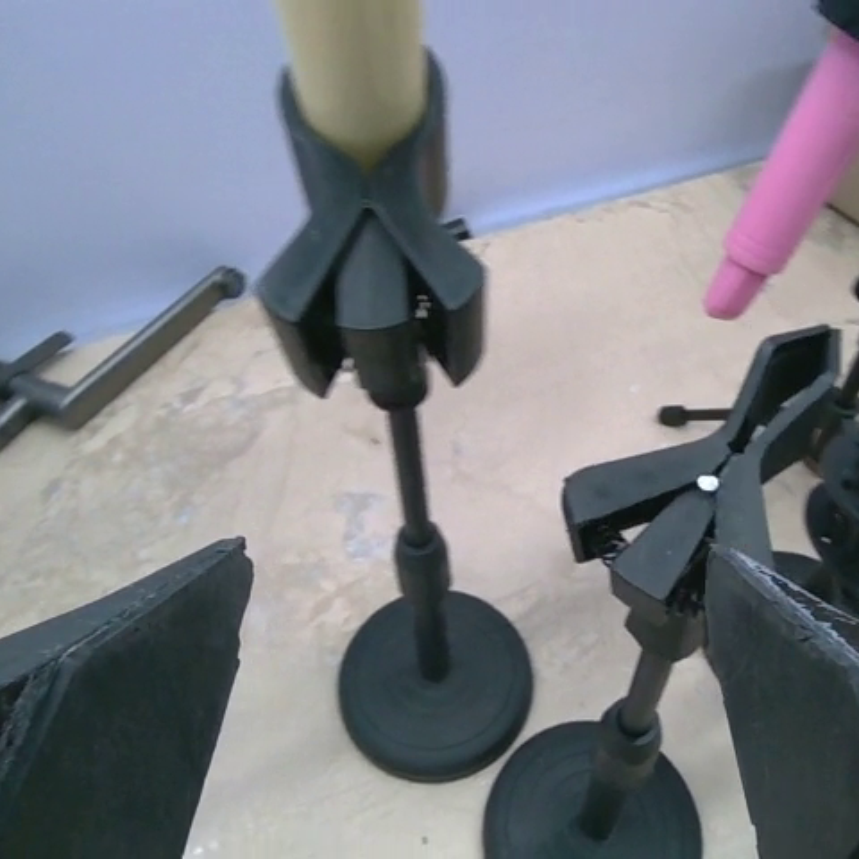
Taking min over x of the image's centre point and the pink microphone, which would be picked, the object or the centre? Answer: The centre.
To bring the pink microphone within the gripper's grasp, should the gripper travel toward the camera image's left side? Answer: No.
